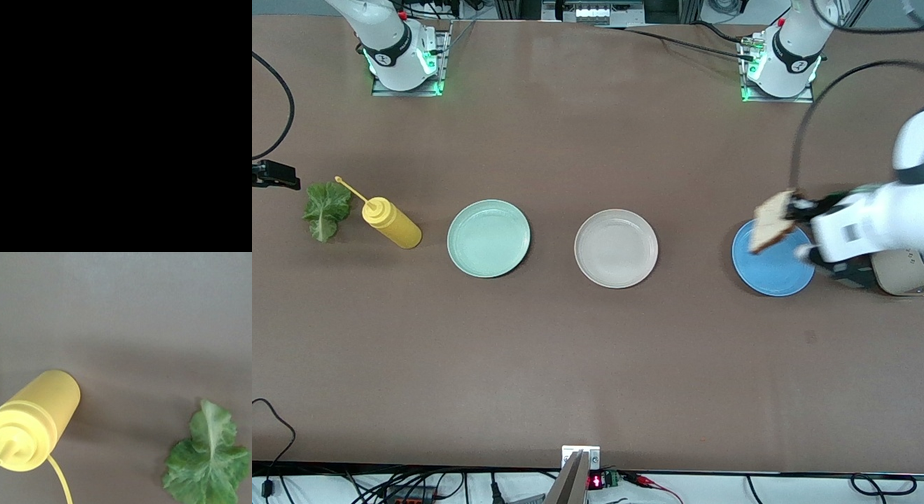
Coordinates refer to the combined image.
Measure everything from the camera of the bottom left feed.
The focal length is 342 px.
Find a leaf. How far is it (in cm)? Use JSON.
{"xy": [207, 458], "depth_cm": 46.3}
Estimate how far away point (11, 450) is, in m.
0.295
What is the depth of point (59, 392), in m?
0.367
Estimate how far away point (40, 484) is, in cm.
51.3
